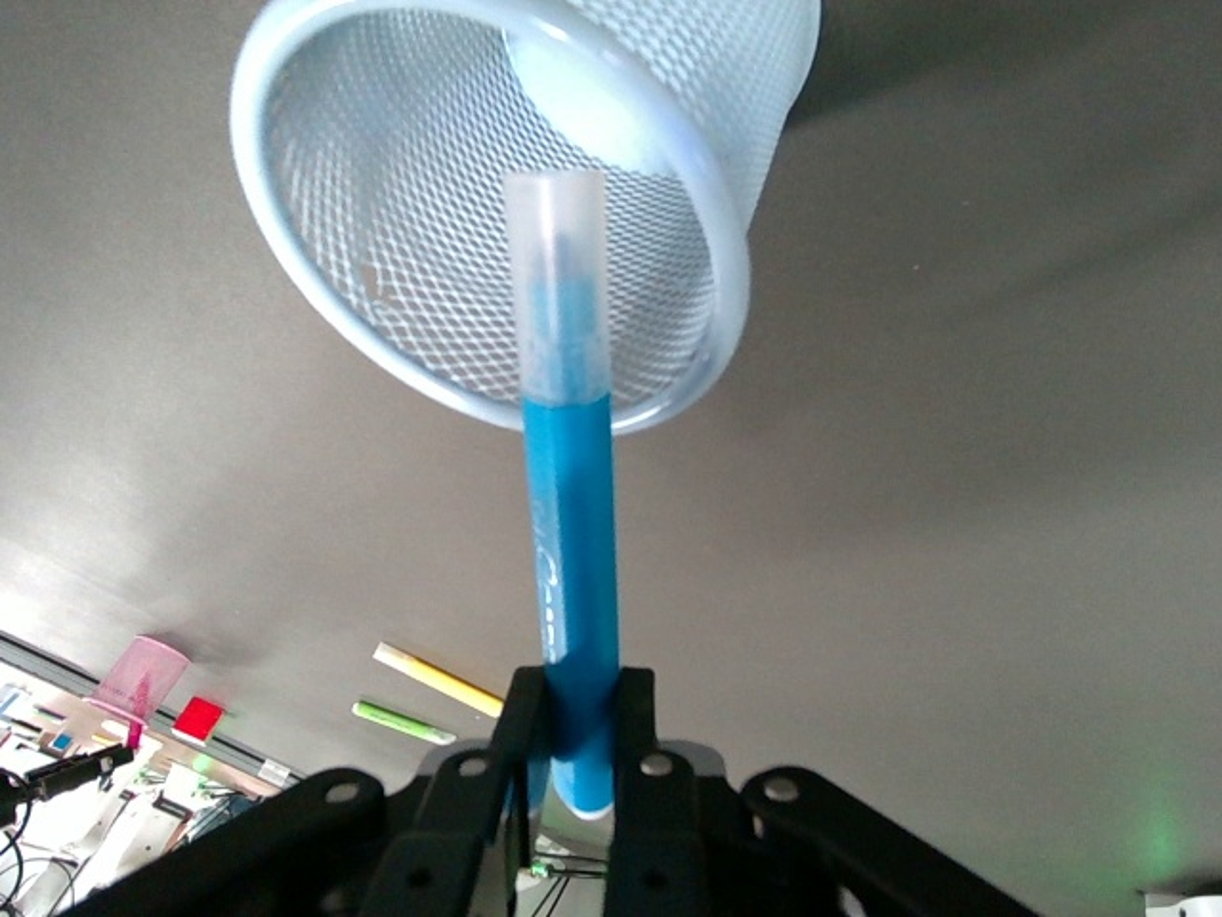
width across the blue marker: 0.015 m
